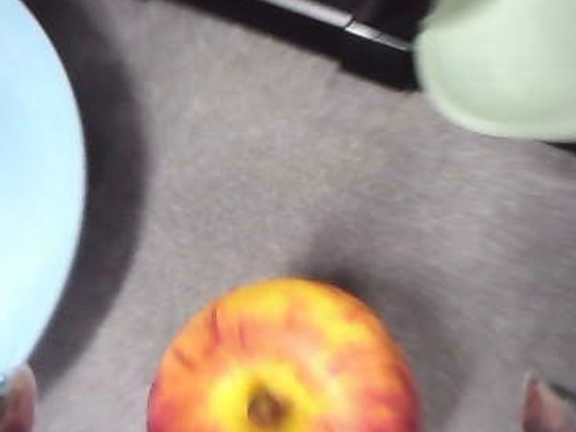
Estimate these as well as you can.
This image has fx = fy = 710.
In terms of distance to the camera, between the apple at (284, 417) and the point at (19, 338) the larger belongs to the point at (19, 338).
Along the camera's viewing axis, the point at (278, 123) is ten inches out.
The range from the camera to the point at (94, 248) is ten inches.
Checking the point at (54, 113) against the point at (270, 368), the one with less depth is the point at (270, 368).
